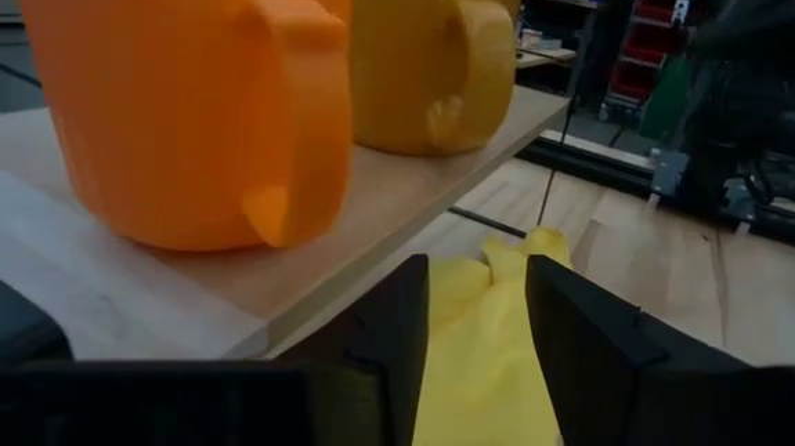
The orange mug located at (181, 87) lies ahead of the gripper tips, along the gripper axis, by 1.6 cm.
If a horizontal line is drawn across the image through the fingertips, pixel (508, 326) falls below it.
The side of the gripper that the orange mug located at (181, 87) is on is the left.
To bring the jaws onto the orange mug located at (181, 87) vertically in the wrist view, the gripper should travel 4.5 cm up.
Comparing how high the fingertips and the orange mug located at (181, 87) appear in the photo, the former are lower.
